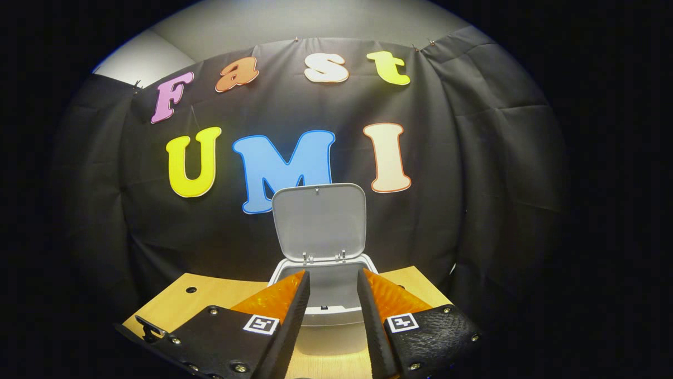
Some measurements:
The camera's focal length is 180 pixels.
<question>Measure the spot at pixel x=205, y=91 to the spot at pixel x=393, y=95, straight line.
a. 0.801 m
b. 0.283 m
c. 0.476 m
d. 1.347 m</question>
<answer>a.</answer>
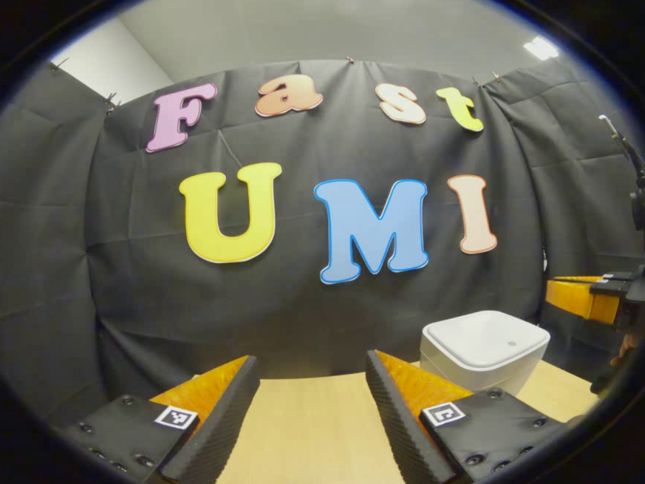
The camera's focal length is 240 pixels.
<question>Measure the spot at pixel x=198, y=342 to the spot at pixel x=384, y=406, straight line.
a. 0.713 m
b. 2.281 m
c. 1.275 m</question>
<answer>a.</answer>
